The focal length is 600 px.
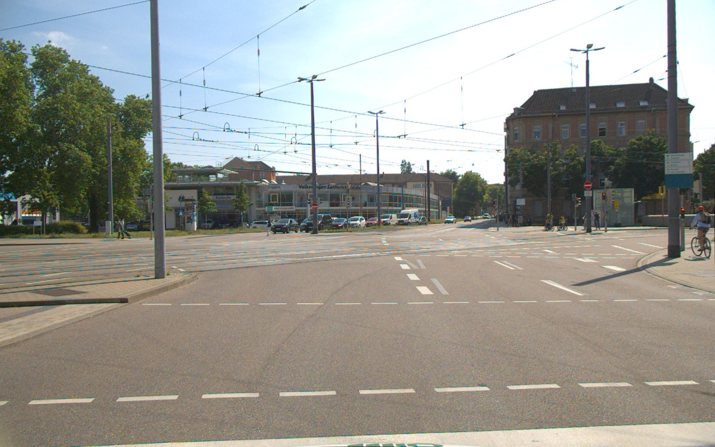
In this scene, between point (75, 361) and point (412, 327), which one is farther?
point (412, 327)

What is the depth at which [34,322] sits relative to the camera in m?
8.83

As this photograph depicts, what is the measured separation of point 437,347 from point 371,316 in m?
2.60

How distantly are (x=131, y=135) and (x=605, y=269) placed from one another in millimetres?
69917

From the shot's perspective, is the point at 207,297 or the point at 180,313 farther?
the point at 207,297

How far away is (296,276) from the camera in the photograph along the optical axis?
16276 millimetres

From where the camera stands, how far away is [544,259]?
22104 millimetres

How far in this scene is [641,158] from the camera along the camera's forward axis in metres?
76.2

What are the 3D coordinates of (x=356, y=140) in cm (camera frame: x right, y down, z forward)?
(-39, -428, 3415)

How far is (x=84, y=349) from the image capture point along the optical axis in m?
7.14

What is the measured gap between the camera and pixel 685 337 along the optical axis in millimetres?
7959

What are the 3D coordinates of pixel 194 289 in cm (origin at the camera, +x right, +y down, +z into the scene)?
(-369, 146, 1315)

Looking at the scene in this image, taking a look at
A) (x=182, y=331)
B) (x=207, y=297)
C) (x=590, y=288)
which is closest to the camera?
(x=182, y=331)

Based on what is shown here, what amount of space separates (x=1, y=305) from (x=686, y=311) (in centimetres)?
1190

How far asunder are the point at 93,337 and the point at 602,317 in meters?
7.62

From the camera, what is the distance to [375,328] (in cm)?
859

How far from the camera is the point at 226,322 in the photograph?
29.7 ft

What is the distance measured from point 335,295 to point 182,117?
14712mm

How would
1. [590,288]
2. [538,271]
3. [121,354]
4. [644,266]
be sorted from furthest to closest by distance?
[644,266] > [538,271] > [590,288] > [121,354]

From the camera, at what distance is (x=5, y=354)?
6.84 m

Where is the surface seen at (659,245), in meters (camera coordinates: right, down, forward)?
(14.61, 1.20, 29.68)

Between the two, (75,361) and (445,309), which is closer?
(75,361)

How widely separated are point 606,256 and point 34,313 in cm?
2022
